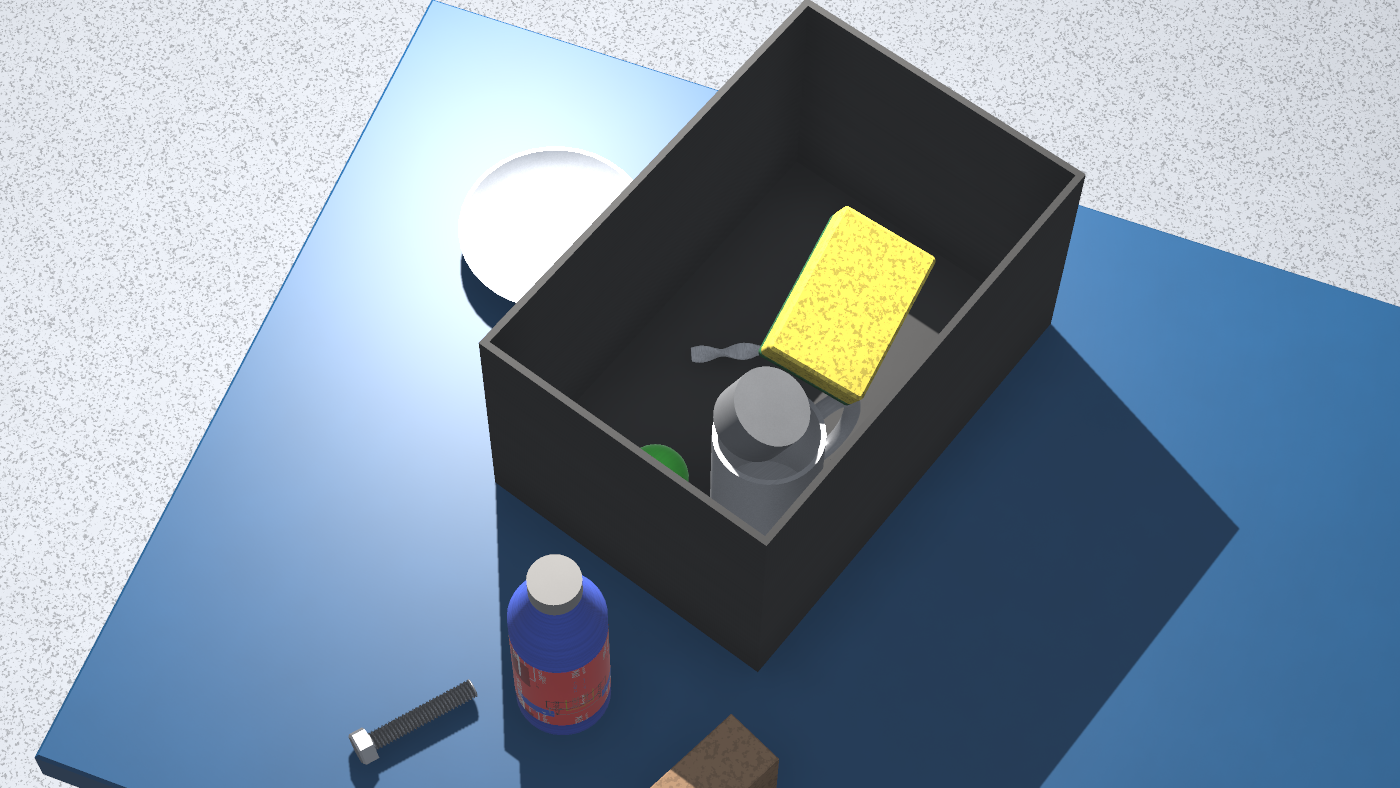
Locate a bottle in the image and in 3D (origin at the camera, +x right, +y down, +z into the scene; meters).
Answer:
(559, 647), at (-0.076, 0.137, 1.544)

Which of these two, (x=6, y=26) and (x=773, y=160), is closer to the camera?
(x=773, y=160)

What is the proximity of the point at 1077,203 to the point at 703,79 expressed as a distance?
1278 millimetres

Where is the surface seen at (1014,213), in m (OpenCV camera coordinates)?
(0.188, -0.108, 1.702)

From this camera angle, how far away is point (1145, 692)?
5.442 feet

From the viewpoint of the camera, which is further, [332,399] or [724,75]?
[724,75]

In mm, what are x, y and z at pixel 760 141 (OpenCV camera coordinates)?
(37, -155, 1751)

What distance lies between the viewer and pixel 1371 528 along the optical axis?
171.1 centimetres

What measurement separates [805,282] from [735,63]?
51.50 inches

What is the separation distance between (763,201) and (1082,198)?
3.519 feet

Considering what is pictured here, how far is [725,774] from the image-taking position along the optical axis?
158.2 centimetres

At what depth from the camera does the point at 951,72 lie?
290.1 centimetres

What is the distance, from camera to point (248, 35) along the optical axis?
9.565 ft

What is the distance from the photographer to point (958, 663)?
1.666 metres

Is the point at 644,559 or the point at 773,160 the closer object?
the point at 644,559

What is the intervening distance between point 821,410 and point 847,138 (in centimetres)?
20.6

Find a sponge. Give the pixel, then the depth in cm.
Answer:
[847,306], 162.8 cm

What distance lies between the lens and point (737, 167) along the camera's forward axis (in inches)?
68.62

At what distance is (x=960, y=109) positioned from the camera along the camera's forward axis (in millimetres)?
1657
